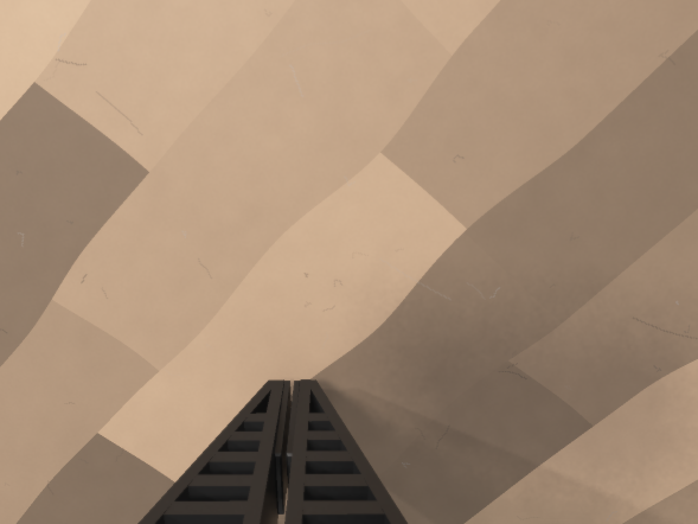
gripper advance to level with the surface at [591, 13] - 0.5 centimetres.
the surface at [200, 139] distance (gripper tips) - 7.1 centimetres.
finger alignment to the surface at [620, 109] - Right 7.3 centimetres and up 7.4 centimetres.
